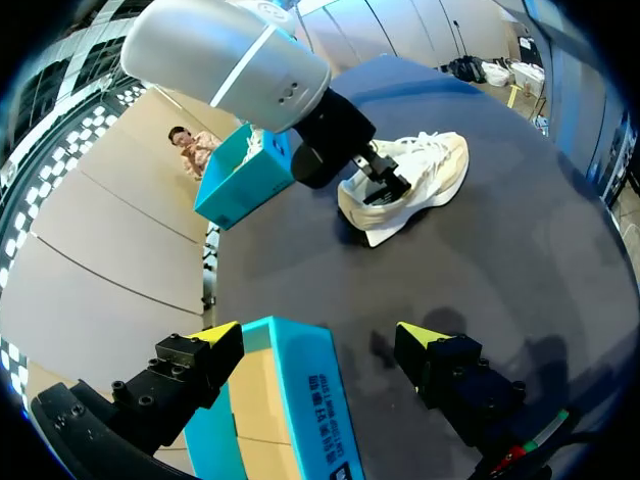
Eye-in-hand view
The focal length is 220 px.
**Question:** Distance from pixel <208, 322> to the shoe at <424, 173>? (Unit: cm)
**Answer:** 201.9cm

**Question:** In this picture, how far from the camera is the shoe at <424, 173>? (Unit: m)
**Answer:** 0.296m

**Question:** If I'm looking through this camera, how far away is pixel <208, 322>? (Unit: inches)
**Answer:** 66.6in

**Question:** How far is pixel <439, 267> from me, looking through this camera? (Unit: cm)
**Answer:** 30.0cm

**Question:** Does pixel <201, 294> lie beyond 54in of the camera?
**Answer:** yes

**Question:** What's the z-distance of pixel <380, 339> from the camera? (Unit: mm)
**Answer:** 299mm

